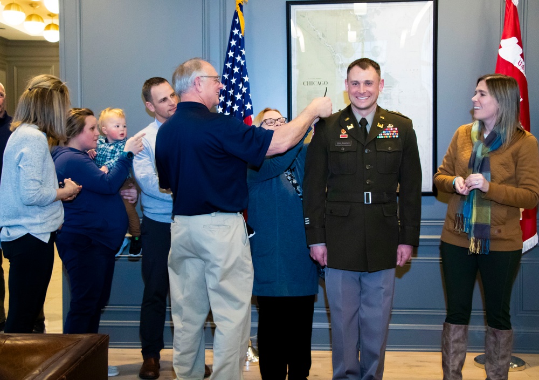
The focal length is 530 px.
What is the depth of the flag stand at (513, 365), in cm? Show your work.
Edge pixels: (473, 362), (526, 364)
Actual span ≈ 34.0 cm
Span in the image = √((526 − 473)² + (364 − 362)²) = 53 px
Distance from the camera = focal length × actual span ÷ span in the image = 530 × 34.0 ÷ 53 = 340.0 cm
